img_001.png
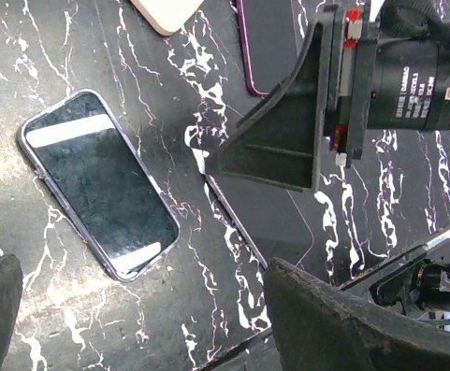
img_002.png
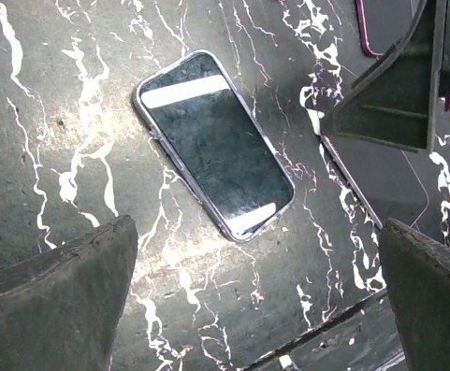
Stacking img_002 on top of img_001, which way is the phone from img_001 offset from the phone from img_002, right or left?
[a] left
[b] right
a
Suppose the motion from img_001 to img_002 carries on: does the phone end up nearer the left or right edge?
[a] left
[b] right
b
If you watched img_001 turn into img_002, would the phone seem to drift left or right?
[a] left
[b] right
b
